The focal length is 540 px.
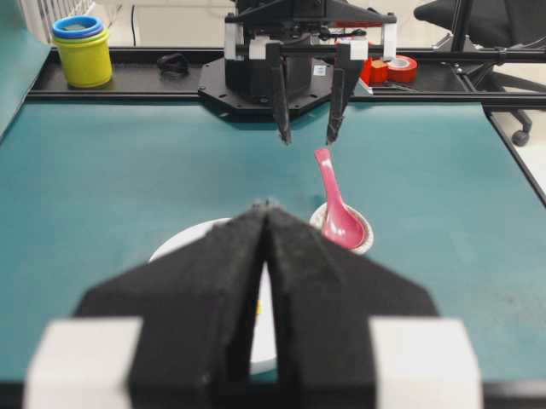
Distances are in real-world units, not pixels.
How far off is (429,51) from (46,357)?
38.25 inches

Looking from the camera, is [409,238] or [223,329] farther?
[409,238]

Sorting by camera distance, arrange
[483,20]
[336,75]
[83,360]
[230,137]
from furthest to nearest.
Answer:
[483,20]
[230,137]
[336,75]
[83,360]

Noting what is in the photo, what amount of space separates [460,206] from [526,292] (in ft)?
0.43

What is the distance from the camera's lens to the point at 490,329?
470 millimetres

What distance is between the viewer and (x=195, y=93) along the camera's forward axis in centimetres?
80.2

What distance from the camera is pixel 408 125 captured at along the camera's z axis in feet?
2.44

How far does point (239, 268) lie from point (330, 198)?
18.58 inches

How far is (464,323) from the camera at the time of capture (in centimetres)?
47.4

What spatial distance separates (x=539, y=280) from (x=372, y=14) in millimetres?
296

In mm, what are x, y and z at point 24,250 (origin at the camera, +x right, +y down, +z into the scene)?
(-241, 51, 545)

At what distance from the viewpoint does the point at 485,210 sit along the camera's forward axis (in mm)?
600

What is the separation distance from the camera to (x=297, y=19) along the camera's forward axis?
1.518 feet

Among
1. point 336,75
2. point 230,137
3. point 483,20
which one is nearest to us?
point 336,75

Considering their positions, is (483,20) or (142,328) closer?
(142,328)

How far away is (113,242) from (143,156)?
160 mm

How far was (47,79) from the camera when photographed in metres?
0.84

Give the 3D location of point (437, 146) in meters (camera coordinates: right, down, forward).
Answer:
(0.226, -0.071, 0.705)

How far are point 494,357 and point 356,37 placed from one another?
0.966 feet

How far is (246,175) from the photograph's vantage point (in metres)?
0.65

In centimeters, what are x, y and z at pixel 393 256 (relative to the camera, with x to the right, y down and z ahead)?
(13.0, 5.5, 54.1)

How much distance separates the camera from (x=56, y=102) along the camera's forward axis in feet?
2.59

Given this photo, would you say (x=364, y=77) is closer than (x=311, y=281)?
No
